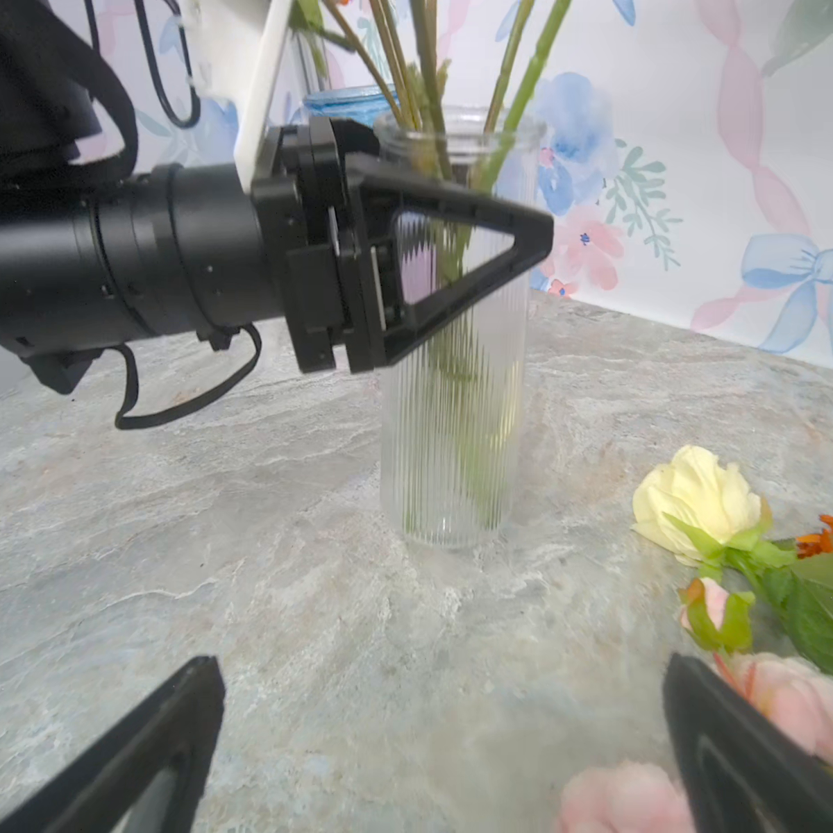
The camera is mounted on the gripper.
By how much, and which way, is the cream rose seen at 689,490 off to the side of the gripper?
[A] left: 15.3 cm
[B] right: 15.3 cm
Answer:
B
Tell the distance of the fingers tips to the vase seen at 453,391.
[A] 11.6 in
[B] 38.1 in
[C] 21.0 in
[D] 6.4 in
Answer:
D
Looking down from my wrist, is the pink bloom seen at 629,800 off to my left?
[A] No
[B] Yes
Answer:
A
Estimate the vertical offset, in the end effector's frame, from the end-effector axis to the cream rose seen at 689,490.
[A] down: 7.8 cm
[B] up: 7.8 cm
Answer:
A
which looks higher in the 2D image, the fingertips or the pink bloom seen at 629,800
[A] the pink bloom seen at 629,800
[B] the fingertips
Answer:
B
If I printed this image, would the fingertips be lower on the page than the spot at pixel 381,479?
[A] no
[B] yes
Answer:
B
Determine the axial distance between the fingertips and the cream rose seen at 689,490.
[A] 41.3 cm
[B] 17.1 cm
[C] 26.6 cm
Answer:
B
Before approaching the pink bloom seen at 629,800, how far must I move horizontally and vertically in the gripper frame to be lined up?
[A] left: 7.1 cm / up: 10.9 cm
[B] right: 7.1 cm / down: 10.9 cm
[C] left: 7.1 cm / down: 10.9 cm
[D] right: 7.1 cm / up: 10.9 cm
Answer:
B
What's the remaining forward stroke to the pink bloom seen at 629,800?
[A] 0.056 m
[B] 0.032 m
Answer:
B
